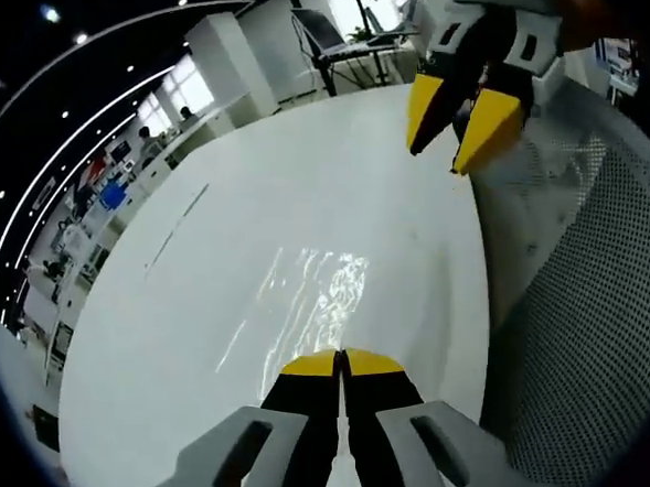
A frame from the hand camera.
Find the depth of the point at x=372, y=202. 0.331 meters
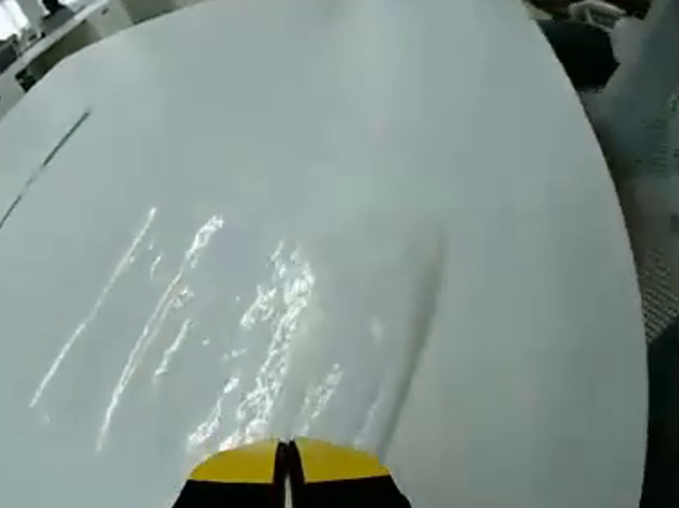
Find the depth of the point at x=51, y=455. 0.155 meters
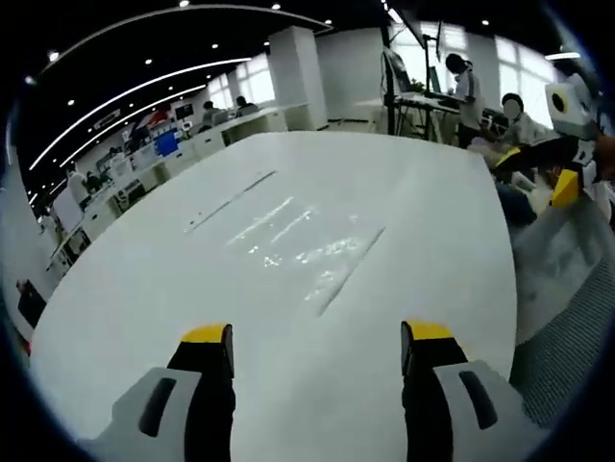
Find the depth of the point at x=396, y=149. 0.566 meters
